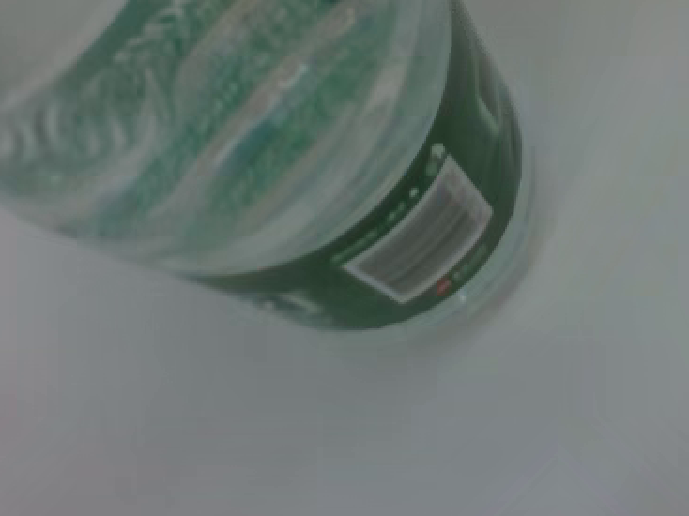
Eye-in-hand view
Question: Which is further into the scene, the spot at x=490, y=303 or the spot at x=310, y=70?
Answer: spot at x=490, y=303

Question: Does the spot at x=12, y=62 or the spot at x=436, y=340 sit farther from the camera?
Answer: spot at x=436, y=340

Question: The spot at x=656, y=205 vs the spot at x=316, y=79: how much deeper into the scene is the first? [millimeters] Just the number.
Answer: 89

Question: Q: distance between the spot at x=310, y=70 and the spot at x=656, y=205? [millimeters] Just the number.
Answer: 110

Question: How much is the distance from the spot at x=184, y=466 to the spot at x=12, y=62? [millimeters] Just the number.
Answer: 135

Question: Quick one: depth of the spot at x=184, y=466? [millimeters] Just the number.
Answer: 227

